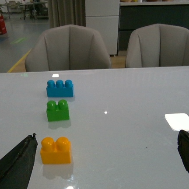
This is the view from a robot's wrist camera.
From the fingertips, the distance to the yellow block at pixel (56,150) comes to 29.3 cm.
